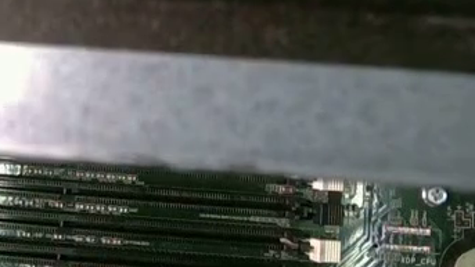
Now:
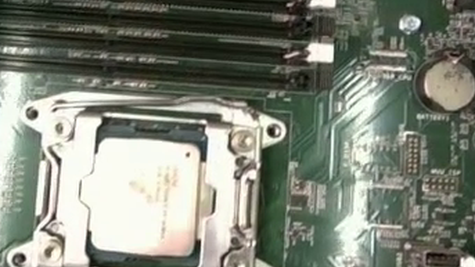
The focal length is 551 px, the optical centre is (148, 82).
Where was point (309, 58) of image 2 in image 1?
[311, 255]
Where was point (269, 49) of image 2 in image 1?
[261, 230]
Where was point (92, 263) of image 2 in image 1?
out of view
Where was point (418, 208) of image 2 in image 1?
out of view
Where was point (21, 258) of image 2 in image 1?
out of view
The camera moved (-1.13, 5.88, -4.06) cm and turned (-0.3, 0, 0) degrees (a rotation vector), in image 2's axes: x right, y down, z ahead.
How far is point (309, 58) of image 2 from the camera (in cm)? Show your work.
Match in image 1: (311, 255)
Lens distortion: small
Corrected for the turn = (311, 255) rotated by (0.3, 0, 0) degrees = (311, 252)
Disparity in y = 252 - 58 = 194 px
Pixels from centre = 252 - 82 = 170 px
Depth = (focal length * move down - pixels from centre * move ahead) / disparity = (551 * 5.88 - 170 * (-4.06)) / 194 = (3239.88 - (-690.2)) / 194 = 3930.08 / 194 = 20.3 cm
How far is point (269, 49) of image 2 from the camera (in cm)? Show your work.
Match in image 1: (261, 230)
Lens distortion: small
Corrected for the turn = (261, 230) rotated by (0.3, 0, 0) degrees = (261, 227)
Disparity in y = 227 - 49 = 178 px
Pixels from centre = 227 - 82 = 145 px
Depth = (focal length * move down - pixels from centre * move ahead) / disparity = (551 * 5.88 - 145 * (-4.06)) / 178 = (3239.88 - (-588.7)) / 178 = 3828.58 / 178 = 21.5 cm
